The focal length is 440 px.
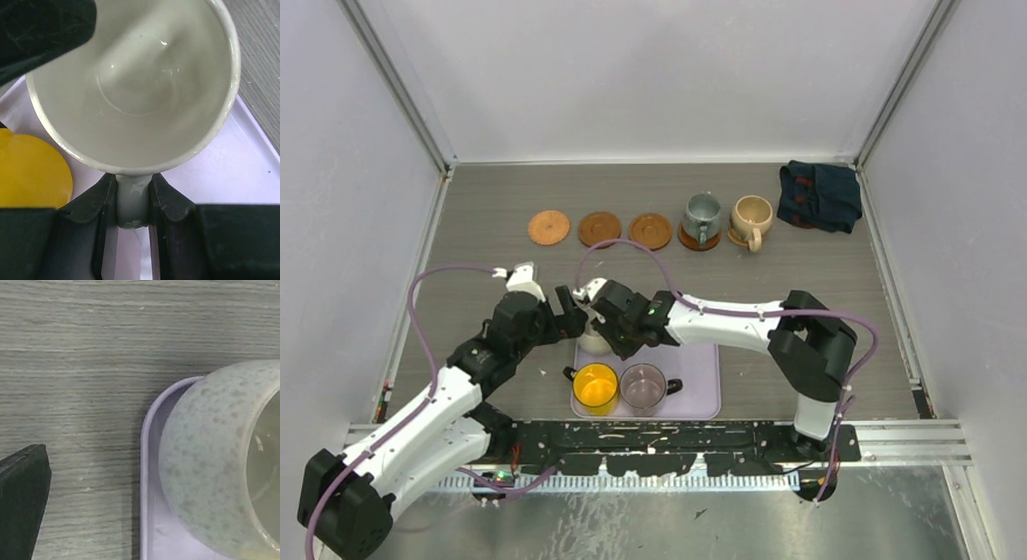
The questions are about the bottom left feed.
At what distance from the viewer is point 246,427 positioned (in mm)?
159

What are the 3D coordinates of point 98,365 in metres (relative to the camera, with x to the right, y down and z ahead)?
(-0.021, -0.029, 0.232)

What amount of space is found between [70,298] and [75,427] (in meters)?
0.067

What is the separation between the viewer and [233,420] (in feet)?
0.541

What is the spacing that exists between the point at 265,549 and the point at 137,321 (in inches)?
5.39

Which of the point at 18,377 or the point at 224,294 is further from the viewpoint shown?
the point at 224,294

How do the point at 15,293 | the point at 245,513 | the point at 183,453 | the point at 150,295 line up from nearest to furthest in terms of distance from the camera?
the point at 245,513 → the point at 183,453 → the point at 15,293 → the point at 150,295

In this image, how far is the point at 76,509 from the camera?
230 millimetres

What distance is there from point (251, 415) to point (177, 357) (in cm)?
9.3

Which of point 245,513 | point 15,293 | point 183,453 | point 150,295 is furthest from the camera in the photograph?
point 150,295

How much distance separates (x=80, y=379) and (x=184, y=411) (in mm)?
63

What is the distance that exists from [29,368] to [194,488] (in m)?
0.105

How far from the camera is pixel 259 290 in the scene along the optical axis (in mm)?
260

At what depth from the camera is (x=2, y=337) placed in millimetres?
219

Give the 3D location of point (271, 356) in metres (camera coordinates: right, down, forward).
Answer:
(0.081, -0.039, 0.263)

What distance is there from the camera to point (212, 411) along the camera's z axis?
17.7 centimetres

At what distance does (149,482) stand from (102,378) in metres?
0.061

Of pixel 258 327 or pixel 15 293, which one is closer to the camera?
pixel 15 293

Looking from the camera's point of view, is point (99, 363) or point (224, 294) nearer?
point (99, 363)

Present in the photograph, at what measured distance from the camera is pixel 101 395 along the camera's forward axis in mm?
233

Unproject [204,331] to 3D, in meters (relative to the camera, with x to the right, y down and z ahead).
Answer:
(0.038, -0.051, 0.250)

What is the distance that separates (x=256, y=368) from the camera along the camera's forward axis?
0.596 ft

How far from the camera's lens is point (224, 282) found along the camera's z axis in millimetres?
253
